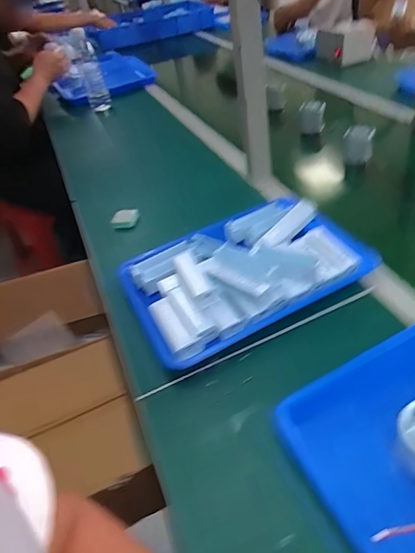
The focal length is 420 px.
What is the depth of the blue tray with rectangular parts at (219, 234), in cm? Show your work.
Endpoints: (155, 356), (372, 248)
Physical span ≈ 36.9 cm
Apparent span = √((372 − 155)² + (356 − 248)²) = 242 px
Depth = focal length × physical span / apparent span = 420 × 36.9 / 242 = 64.0 cm
